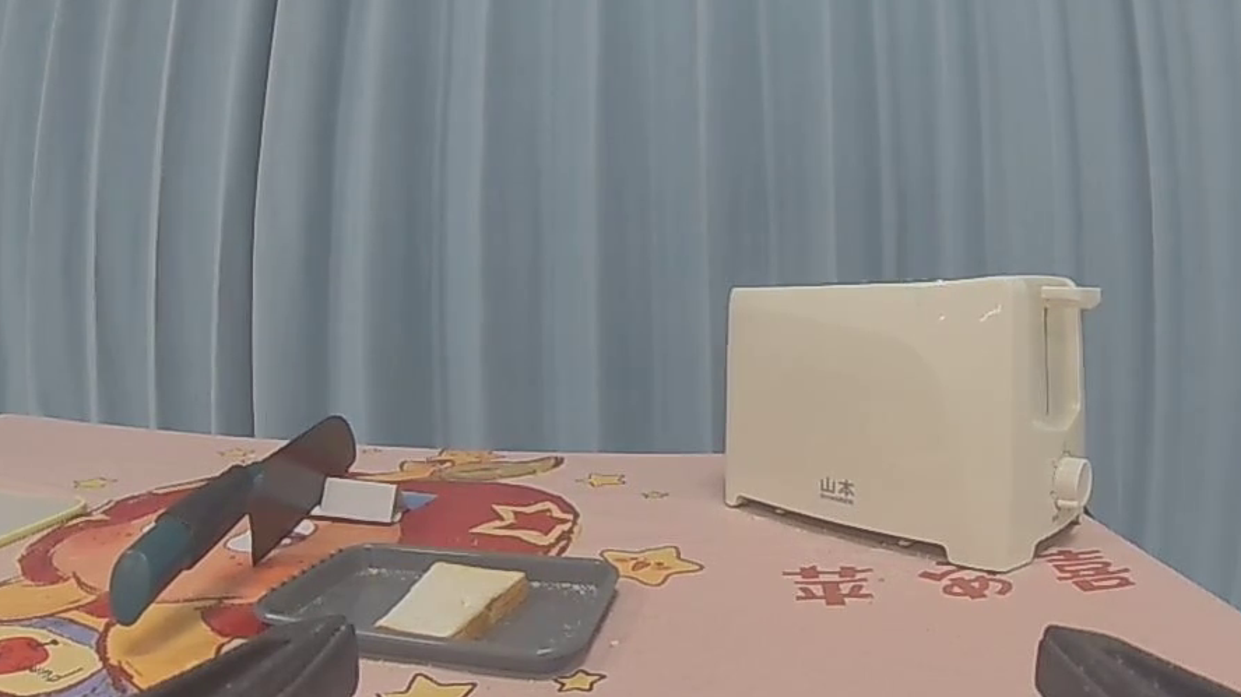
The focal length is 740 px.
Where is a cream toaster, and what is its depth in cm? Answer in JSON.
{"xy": [921, 415], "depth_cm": 39.8}
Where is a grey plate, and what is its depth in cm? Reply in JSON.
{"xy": [549, 632], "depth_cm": 29.8}
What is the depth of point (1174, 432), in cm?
114.1
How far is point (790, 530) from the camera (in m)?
0.462
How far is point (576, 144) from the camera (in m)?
1.203
